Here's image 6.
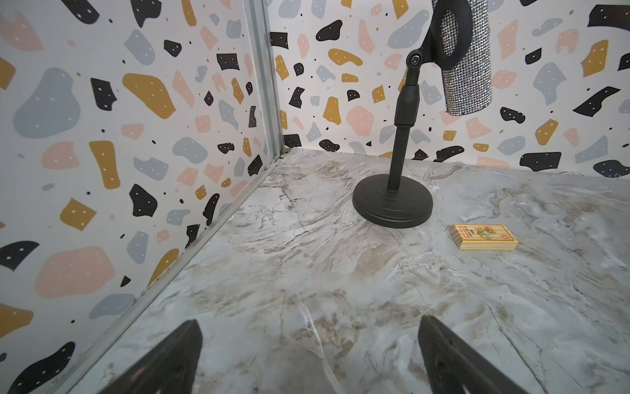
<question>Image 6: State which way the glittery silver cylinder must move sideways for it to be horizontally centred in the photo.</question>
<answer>Left.</answer>
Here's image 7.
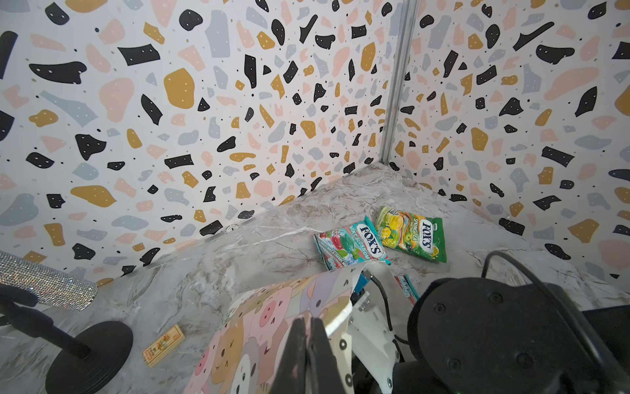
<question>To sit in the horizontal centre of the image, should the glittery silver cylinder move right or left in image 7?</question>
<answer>Right.</answer>
